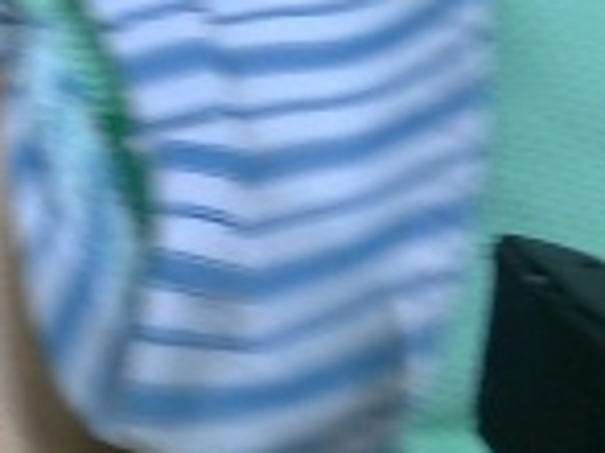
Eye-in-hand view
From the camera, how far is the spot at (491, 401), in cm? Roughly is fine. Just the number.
10

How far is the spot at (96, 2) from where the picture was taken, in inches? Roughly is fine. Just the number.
4

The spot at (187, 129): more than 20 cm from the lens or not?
no

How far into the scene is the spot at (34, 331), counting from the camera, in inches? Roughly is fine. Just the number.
5

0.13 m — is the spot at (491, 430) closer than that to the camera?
yes

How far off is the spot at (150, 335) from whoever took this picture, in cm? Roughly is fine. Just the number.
10

